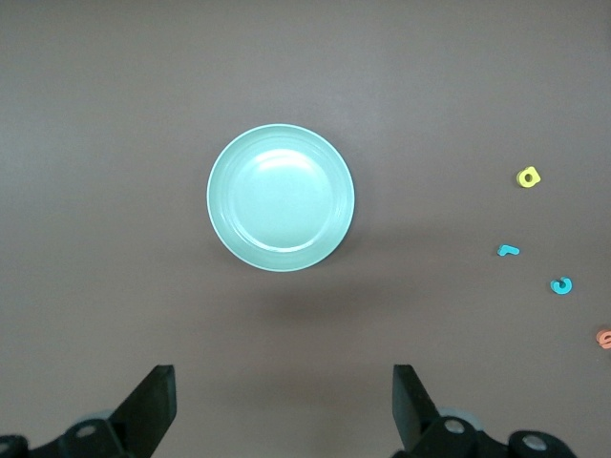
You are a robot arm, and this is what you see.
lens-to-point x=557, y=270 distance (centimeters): 51.7
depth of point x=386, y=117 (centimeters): 49.5
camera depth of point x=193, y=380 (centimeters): 56.9
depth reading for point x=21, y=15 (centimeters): 49.6
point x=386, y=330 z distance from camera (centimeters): 54.2
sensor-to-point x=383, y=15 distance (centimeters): 47.5
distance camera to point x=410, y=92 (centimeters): 48.9
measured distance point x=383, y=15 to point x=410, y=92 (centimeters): 10.3
